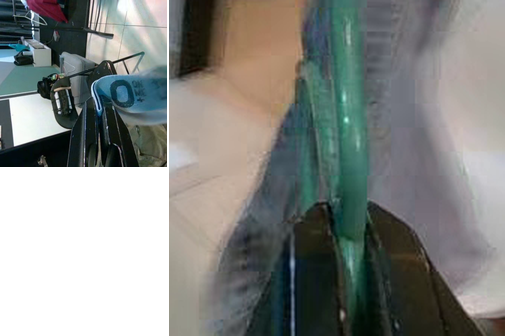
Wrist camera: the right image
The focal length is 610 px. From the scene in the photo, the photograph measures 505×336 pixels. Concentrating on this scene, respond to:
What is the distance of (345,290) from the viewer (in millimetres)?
78

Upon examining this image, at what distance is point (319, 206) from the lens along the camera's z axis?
9.3 cm

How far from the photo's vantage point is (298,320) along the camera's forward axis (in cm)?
7.3

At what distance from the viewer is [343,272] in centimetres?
8.2

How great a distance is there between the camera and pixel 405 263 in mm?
85

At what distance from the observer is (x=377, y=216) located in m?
0.09

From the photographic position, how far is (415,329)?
7.5 centimetres
